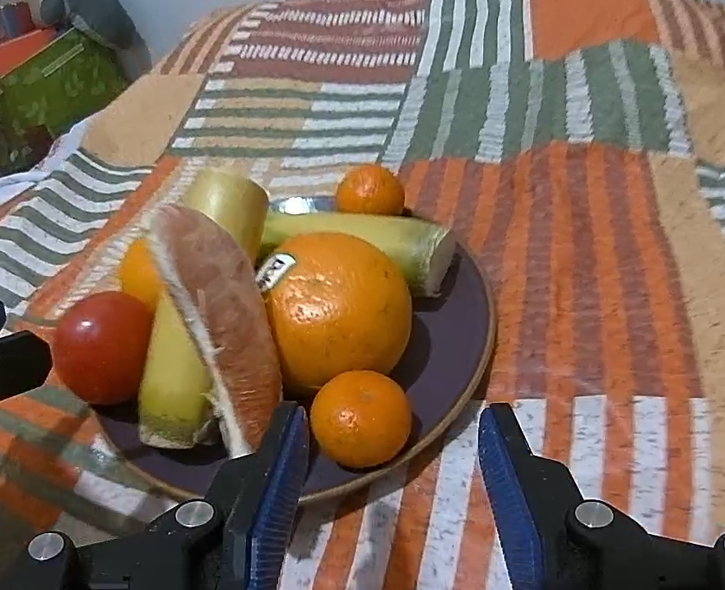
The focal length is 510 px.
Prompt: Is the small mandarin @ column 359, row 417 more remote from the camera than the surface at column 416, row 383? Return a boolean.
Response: False

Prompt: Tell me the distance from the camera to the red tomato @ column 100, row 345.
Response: Approximately 18.5cm.

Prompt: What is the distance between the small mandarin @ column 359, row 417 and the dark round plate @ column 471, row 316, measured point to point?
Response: Approximately 7.9cm.

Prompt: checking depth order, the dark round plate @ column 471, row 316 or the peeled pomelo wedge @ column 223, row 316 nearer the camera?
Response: The peeled pomelo wedge.

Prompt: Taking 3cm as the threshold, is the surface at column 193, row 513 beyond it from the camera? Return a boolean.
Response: True

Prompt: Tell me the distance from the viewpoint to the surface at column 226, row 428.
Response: Approximately 14.3cm.

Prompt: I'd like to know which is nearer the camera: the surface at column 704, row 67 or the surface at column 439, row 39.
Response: The surface at column 704, row 67.

